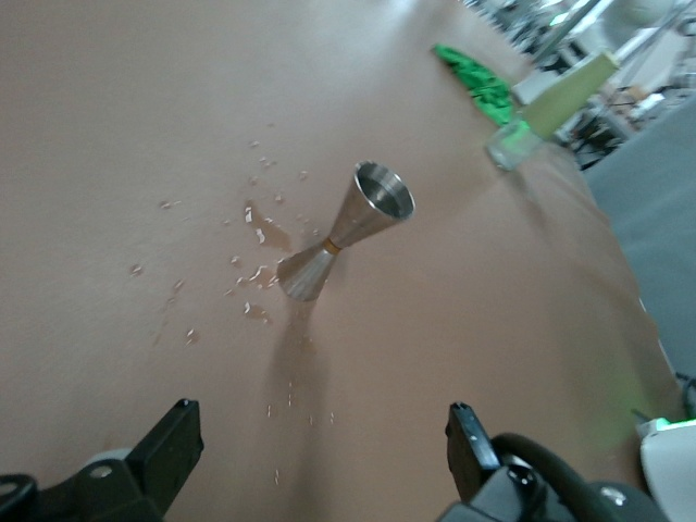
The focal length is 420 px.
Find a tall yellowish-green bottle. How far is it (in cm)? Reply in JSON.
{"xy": [535, 124], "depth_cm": 72.6}
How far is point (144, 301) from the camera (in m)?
0.267
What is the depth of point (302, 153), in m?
0.451
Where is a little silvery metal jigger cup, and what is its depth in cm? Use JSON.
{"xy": [377, 201], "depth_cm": 28.5}
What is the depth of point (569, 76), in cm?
68.2
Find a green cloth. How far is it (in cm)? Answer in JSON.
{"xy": [489, 91], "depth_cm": 95.3}
